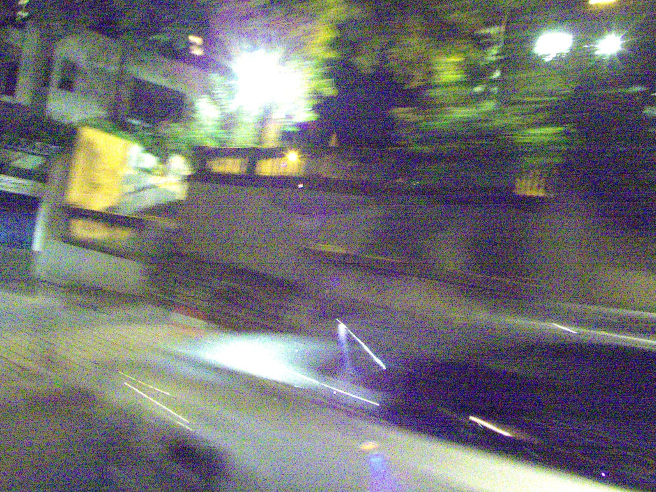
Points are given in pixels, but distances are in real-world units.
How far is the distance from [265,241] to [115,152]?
496 centimetres

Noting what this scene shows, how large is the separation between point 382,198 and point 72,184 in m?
8.00

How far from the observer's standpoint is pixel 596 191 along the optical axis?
4921 mm

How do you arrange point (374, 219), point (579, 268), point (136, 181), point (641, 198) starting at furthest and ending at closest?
point (136, 181), point (374, 219), point (579, 268), point (641, 198)

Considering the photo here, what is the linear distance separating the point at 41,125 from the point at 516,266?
20325 millimetres

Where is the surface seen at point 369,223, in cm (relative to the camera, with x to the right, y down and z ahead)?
(96, -51, 969)

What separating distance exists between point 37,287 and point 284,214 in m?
6.02

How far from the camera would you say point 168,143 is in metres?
15.8

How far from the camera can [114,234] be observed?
944 cm

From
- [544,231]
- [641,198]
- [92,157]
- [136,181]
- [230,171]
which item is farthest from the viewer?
[136,181]

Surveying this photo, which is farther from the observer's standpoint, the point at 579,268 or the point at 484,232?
the point at 484,232

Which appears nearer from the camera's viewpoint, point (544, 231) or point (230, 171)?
point (544, 231)

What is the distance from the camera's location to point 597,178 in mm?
4939

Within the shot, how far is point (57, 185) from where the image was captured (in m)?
10.6

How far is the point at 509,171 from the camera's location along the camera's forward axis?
494cm

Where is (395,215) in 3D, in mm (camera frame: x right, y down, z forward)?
(1538, -664, 9375)

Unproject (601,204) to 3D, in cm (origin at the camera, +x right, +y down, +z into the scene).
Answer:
(318, -46, 488)

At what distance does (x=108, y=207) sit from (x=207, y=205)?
2741mm

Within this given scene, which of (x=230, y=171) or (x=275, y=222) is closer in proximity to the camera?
(x=275, y=222)

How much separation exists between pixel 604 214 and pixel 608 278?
71 cm

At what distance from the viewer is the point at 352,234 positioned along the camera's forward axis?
32.3 ft

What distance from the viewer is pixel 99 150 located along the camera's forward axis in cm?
1088

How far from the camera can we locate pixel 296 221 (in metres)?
10.7
